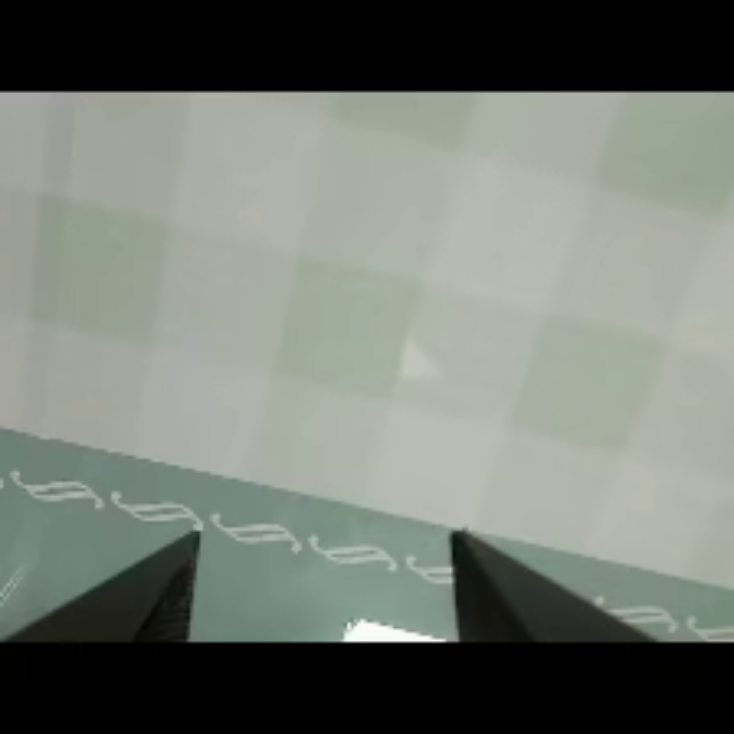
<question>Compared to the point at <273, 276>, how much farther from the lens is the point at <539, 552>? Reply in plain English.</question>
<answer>Relative to the point at <273, 276>, the point at <539, 552> is further back by 37 millimetres.</answer>
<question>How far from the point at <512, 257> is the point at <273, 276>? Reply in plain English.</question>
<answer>The point at <273, 276> and the point at <512, 257> are 75 millimetres apart.</answer>
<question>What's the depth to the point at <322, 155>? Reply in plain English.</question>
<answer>The point at <322, 155> lies at roughly 224 millimetres from the camera.</answer>
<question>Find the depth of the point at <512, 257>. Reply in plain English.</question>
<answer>The distance from the camera to the point at <512, 257> is 234 millimetres.</answer>
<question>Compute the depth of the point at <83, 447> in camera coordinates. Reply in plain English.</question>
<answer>The point at <83, 447> is at a depth of 261 millimetres.</answer>
